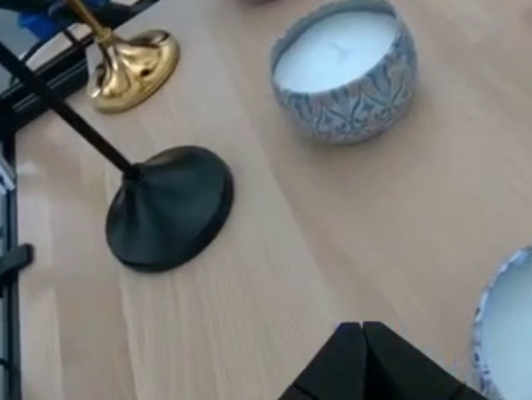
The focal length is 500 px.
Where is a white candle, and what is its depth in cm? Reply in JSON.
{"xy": [341, 47], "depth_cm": 21.1}
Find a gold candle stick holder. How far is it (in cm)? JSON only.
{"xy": [134, 68], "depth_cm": 30.2}
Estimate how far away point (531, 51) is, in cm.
39.9
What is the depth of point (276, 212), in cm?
21.8
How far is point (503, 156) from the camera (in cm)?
18.7
